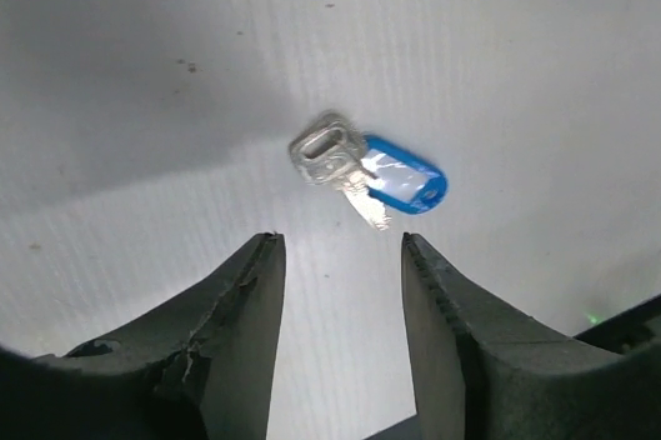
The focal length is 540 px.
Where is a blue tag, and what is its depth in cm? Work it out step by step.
Pixel: (407, 186)
Edge pixels: (385, 202), (411, 154)
Size in the image = √((411 − 385)² + (202 − 154)²) = 55 px
True size ≈ 2.1 cm
Distance from the camera = focal length × true size ÷ size in the image = 540 × 2.1 ÷ 55 = 20.6 cm
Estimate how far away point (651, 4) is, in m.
0.225
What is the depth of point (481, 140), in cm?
21.8
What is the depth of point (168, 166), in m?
0.164
